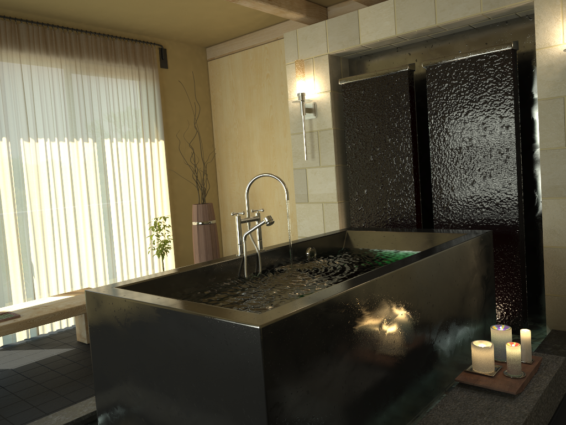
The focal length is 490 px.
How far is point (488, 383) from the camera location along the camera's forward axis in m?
2.12

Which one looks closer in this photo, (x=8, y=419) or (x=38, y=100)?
(x=8, y=419)

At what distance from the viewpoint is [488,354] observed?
2200 millimetres

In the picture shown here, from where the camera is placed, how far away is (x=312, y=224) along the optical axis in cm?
433

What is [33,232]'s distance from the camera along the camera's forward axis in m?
4.01

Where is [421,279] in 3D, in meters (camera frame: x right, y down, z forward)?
(0.65, 0.35, 2.30)

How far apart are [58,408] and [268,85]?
11.1ft

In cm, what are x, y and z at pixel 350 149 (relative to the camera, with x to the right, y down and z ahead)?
(56, -46, 402)

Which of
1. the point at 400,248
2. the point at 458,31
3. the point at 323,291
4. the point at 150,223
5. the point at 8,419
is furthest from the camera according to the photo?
the point at 150,223

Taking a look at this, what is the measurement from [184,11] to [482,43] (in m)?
2.46

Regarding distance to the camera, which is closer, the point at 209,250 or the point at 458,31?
the point at 458,31

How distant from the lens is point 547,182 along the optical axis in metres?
3.08

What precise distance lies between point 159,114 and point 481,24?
306 centimetres

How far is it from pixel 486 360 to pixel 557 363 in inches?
17.1

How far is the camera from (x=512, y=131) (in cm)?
320

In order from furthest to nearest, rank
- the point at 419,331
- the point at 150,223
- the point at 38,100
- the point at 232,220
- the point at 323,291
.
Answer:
the point at 232,220, the point at 150,223, the point at 38,100, the point at 419,331, the point at 323,291

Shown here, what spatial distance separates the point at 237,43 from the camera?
5152 millimetres

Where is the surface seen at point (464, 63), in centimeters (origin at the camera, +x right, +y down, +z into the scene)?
(124, -97, 336)

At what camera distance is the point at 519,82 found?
341cm

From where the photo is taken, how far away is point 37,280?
4.04 metres

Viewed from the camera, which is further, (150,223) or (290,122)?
(150,223)

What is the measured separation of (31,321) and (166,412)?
5.67 ft

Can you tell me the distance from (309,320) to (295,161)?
9.30 ft
